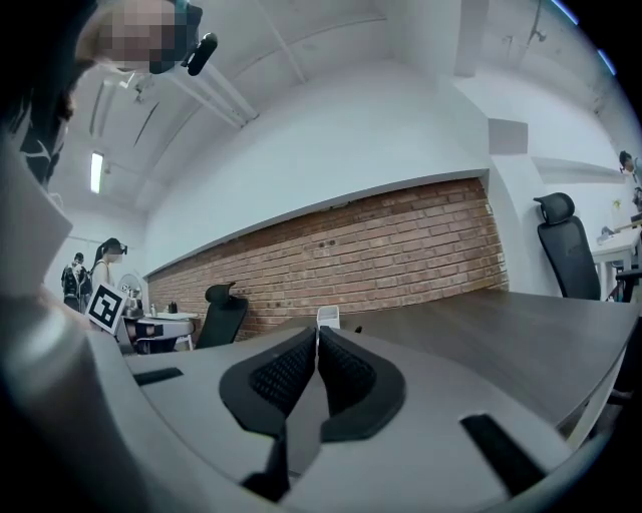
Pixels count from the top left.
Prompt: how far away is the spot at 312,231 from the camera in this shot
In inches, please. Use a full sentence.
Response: The spot at 312,231 appears at a camera distance of 40.4 in.

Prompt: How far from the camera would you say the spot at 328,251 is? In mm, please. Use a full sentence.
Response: The estimated depth of the spot at 328,251 from the camera is 968 mm.

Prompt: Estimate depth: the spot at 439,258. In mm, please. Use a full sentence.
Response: The camera sees the spot at 439,258 at a depth of 736 mm.

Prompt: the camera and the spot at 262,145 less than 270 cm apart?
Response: Yes.

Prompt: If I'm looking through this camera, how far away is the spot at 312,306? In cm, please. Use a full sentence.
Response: The spot at 312,306 lies at roughly 95.4 cm from the camera.

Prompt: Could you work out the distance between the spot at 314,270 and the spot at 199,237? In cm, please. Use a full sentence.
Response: The actual distance between the spot at 314,270 and the spot at 199,237 is close to 129.0 cm.

